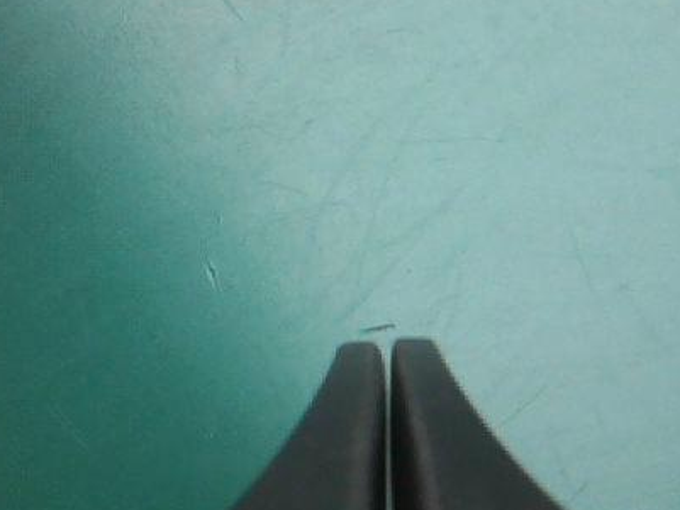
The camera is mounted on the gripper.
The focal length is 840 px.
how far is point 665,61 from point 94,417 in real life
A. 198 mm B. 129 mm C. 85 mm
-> A
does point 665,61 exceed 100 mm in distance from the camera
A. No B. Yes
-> B
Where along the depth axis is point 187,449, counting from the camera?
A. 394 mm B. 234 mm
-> B
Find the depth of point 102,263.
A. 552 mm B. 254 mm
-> B
